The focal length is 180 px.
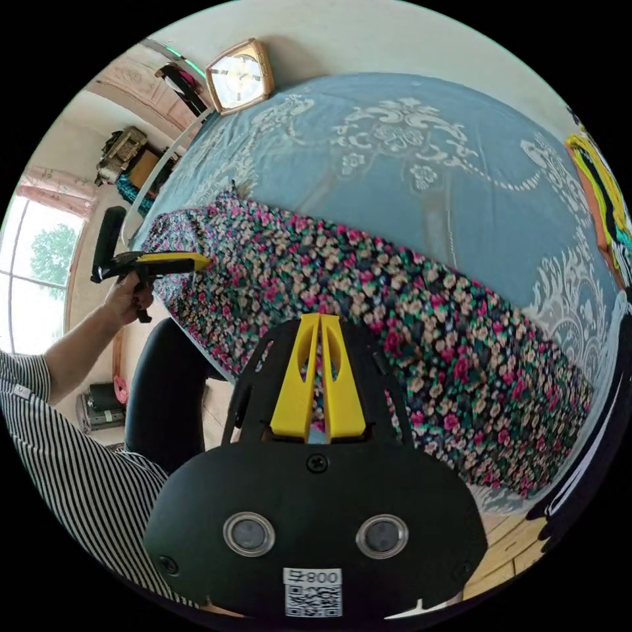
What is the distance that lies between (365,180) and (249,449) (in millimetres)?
363

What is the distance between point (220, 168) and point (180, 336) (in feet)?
1.774

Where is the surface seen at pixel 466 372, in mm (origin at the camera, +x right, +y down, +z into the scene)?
(173, 59, 171)

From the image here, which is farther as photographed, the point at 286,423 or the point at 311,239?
the point at 311,239

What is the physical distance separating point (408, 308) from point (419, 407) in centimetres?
12.0

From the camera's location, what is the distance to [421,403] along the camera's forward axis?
0.188m

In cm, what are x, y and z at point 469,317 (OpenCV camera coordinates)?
(18.0, -0.5, 17.8)

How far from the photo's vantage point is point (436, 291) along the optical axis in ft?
0.644

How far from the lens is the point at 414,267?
0.686ft

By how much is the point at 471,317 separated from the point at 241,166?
63.1 centimetres

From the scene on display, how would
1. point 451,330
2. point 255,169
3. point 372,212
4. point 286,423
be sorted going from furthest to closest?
1. point 255,169
2. point 372,212
3. point 451,330
4. point 286,423

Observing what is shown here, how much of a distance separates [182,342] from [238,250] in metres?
0.270

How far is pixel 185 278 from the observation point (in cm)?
36.7

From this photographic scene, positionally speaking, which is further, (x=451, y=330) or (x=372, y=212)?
(x=372, y=212)

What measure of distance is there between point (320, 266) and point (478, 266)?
22.3 cm

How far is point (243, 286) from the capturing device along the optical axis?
0.299 metres

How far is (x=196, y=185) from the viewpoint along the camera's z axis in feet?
1.549

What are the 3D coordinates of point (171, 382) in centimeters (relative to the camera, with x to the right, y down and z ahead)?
(-34.4, 14.0, 33.9)

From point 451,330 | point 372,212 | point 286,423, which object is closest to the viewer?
point 286,423

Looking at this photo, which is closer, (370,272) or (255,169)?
(370,272)

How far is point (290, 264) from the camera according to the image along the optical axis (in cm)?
26.8

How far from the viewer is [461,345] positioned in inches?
6.98

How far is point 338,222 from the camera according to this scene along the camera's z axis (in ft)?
0.862
